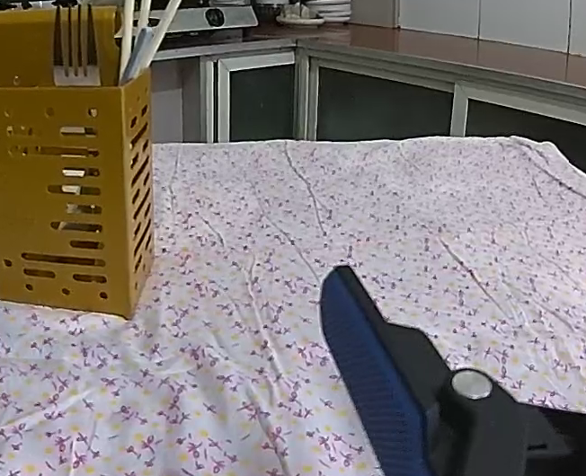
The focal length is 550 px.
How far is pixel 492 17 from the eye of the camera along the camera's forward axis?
5.388 feet

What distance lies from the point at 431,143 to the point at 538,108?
23.25 inches

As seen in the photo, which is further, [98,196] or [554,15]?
[554,15]

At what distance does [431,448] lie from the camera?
76 millimetres

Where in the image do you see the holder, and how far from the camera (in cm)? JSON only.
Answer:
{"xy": [17, 209], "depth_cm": 27.5}

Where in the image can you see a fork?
(75, 48)

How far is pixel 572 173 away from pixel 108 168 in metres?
0.472

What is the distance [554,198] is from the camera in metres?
0.482

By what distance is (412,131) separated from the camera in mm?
1374

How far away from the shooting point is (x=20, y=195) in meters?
0.271

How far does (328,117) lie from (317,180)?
1.104 metres

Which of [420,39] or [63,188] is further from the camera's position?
[420,39]

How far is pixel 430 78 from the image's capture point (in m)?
1.247

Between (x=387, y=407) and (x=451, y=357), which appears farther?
(x=451, y=357)

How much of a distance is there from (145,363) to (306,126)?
1390 mm

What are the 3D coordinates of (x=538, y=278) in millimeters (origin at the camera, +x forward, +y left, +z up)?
(354, -170, -34)

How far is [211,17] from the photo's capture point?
1371 millimetres

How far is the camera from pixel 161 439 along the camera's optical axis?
8.82 inches

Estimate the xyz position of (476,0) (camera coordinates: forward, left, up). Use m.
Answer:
(1.657, -0.650, 0.739)
